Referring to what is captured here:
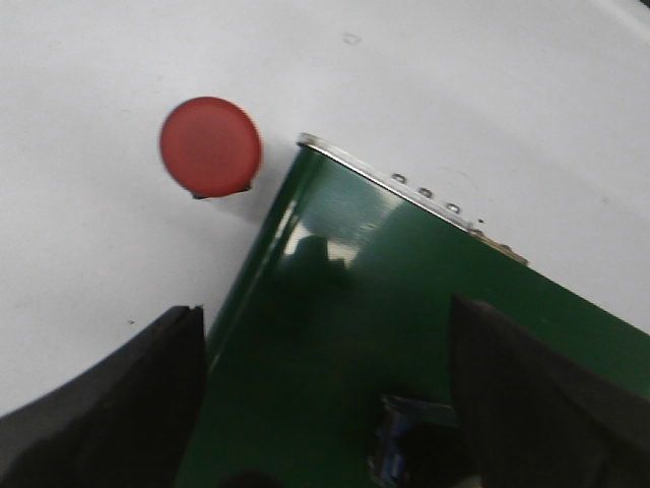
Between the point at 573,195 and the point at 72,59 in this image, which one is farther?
the point at 573,195

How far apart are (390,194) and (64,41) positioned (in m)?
0.180

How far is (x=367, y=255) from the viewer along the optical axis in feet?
0.692

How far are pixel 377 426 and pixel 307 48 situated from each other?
0.194 meters

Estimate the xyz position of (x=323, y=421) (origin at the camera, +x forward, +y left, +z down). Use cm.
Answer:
(21.0, 0.1, 8.4)

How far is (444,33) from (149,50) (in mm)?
162

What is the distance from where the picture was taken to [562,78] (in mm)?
302

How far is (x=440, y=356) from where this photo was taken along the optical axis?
21.9 cm

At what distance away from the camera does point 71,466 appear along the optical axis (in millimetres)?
66

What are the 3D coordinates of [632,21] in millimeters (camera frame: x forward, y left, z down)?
(309, -189, -123)

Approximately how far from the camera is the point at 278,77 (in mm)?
271

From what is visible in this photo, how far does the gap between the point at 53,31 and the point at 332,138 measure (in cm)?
14.9

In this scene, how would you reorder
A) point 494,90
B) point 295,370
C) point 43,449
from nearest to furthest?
point 43,449
point 295,370
point 494,90

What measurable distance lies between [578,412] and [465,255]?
149 millimetres

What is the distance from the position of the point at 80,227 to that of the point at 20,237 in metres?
0.028

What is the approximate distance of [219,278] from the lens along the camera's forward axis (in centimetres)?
26.8

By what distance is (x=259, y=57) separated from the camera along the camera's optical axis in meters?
0.268

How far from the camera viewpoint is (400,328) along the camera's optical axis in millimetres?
215

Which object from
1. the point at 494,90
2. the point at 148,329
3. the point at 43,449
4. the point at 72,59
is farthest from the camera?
the point at 494,90

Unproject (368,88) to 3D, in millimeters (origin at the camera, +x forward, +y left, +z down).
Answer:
(280, -24, -74)

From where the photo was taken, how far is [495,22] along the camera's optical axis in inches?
11.51

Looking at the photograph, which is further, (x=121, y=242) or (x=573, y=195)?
(x=573, y=195)
